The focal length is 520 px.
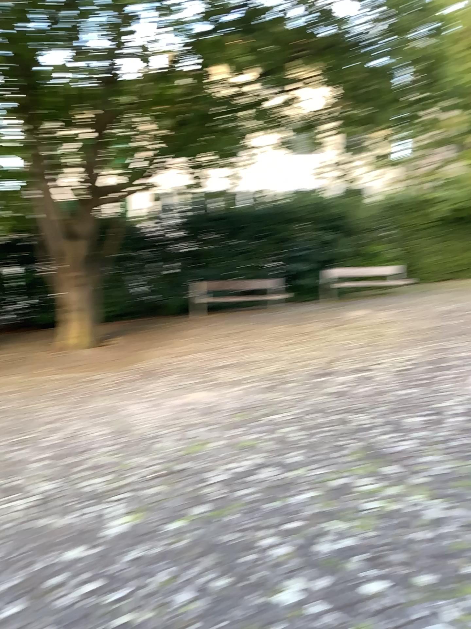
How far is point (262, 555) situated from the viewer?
228 cm

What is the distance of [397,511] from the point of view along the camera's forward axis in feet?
8.36

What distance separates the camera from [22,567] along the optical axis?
2.35m

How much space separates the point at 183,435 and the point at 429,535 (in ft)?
6.83

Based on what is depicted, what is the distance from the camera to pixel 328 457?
330 cm

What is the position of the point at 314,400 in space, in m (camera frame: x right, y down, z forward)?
(0.70, 0.81, 4.56)

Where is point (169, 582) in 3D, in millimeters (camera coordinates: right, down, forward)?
(-269, 1131, 2145)

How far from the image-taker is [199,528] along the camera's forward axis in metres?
2.57

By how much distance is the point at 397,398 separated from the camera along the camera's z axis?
436 centimetres

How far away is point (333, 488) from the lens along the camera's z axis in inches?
112

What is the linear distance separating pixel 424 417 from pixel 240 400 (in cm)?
165

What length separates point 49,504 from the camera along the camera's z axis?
2963 millimetres

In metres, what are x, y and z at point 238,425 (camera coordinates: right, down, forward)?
(0.03, 0.92, 4.09)

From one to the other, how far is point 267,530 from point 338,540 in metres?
0.34

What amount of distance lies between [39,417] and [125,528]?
245cm

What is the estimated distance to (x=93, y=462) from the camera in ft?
11.6
